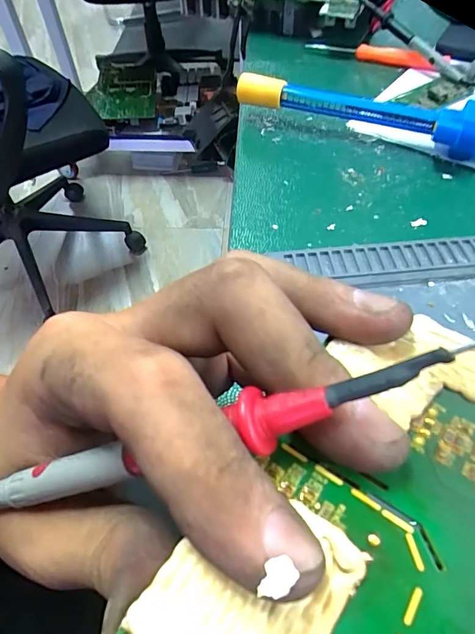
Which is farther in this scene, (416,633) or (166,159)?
(166,159)

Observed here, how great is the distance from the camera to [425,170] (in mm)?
275

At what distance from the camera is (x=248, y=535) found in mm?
65

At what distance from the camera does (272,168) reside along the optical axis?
281 mm

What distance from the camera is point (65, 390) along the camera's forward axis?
3.44 inches

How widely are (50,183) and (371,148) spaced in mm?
1470

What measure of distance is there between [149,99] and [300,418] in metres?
1.699

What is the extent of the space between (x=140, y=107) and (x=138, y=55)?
1135 millimetres

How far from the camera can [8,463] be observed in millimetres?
112

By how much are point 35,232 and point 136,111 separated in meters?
0.547

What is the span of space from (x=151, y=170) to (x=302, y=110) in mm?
1441

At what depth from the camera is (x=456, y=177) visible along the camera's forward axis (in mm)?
273

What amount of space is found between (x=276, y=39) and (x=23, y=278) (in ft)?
3.733

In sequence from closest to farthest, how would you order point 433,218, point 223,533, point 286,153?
1. point 223,533
2. point 433,218
3. point 286,153

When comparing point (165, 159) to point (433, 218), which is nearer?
point (433, 218)

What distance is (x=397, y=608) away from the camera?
0.232 feet

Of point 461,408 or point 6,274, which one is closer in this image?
point 461,408

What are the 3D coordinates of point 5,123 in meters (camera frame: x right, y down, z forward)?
(-0.484, -0.403, 0.886)

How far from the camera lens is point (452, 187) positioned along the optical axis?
0.266 m

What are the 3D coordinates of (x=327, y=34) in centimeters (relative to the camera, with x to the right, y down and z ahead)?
(8.8, -27.7, 41.8)

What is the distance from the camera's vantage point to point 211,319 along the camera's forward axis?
3.62 inches

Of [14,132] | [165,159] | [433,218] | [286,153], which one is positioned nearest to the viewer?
[433,218]

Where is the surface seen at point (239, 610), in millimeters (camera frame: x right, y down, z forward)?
(0, 47, 69)
